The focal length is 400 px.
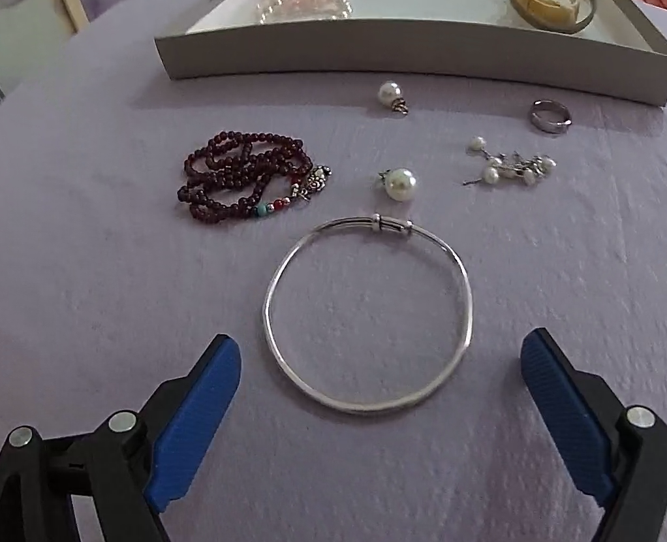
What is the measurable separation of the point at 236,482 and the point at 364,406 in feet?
0.154

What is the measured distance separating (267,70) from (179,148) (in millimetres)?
75

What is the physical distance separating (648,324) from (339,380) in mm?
108

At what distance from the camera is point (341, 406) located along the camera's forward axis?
116 mm

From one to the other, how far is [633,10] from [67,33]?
1028 millimetres

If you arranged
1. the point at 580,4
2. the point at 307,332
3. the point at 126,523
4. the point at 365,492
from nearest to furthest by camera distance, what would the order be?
the point at 126,523, the point at 365,492, the point at 307,332, the point at 580,4

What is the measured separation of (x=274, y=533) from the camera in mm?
100

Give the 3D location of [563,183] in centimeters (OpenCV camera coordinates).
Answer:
(9.5, -3.5, 14.5)

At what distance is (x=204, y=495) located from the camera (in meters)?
0.108

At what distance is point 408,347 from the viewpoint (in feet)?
0.405

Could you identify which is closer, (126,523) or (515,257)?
(126,523)

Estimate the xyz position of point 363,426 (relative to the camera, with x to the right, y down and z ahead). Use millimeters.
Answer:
(8, 46, 114)

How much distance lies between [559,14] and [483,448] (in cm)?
26.4

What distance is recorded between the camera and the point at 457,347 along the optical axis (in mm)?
121

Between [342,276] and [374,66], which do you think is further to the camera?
[374,66]

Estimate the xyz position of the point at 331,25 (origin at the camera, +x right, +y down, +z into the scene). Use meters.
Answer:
(-0.004, -0.128, 0.184)

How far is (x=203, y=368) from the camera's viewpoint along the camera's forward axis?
10.0cm

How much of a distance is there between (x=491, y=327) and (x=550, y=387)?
3.5 cm

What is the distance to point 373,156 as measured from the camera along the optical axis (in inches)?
6.69

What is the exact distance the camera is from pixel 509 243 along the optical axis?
5.36 inches

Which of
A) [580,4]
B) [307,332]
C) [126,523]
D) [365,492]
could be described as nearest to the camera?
[126,523]

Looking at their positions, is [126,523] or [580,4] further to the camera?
[580,4]

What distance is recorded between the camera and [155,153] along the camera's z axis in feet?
0.655
